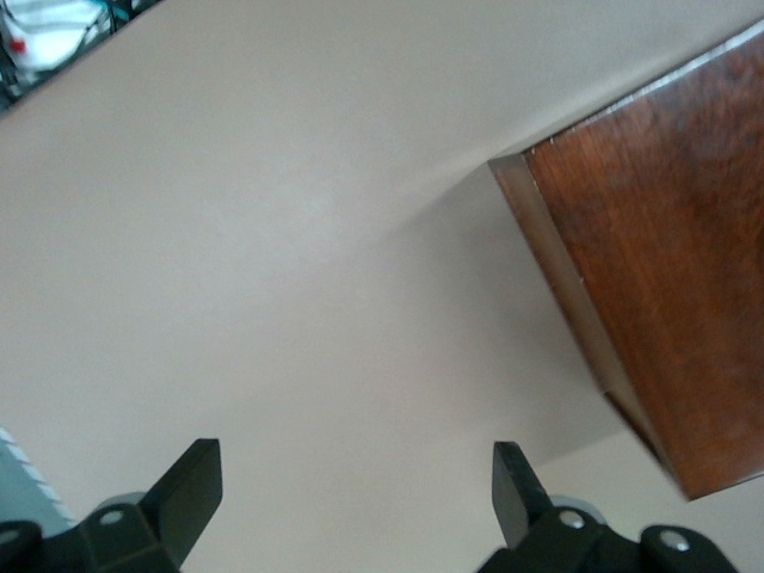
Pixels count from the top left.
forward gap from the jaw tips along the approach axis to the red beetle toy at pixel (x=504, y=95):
red beetle toy not visible
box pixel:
(x=669, y=263)
